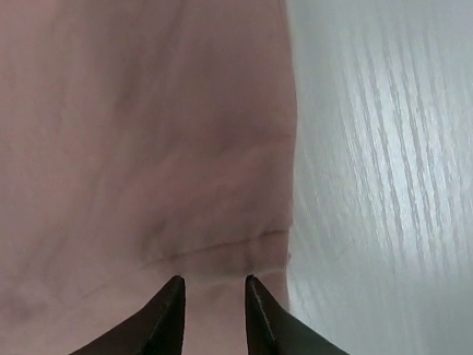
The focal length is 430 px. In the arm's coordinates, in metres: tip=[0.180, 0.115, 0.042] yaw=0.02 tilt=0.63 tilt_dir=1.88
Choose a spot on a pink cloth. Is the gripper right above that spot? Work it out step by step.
Pink cloth: pixel (80, 130)
Spot straight below the gripper: (232, 254)
Gap right in the image ≈ -0.061 m
Gap up in the image ≈ 0.050 m
Image right, in the arm's axes = (cos(yaw), sin(yaw)) = (cos(0.02), sin(0.02)) = (1.000, 0.020)
Image up, in the arm's axes = (-sin(yaw), cos(yaw)) = (-0.020, 1.000)
Move = gap right · image right + gap up · image up = -0.061 · (1.000, 0.020) + 0.050 · (-0.020, 1.000) = (-0.062, 0.049) m
New position = tip + move = (0.180, 0.115) + (-0.062, 0.049) = (0.118, 0.164) m
Length of the move = √((-0.062)² + 0.049²) = 0.079 m
Lined up (within 0.02 m)? 0.079 ≥ 0.02, so no
